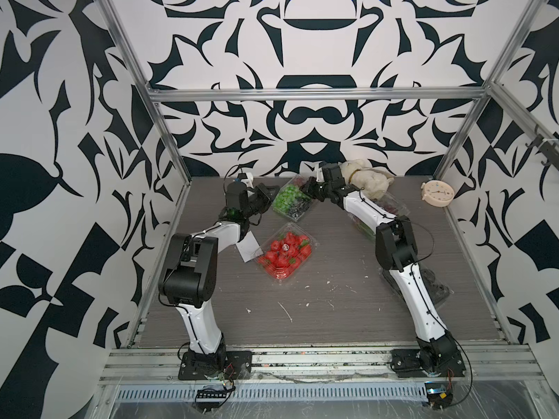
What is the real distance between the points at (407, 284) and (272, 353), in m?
0.44
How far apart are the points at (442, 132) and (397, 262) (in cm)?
70.2
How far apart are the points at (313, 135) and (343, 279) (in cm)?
58.4
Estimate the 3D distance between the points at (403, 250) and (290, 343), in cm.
43.8
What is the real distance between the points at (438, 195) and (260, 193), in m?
0.77
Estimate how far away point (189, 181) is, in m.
1.25
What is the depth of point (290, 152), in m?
1.17
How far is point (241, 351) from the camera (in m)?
0.78
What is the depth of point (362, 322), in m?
0.84
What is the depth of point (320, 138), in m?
1.12
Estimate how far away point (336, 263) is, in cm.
96.0
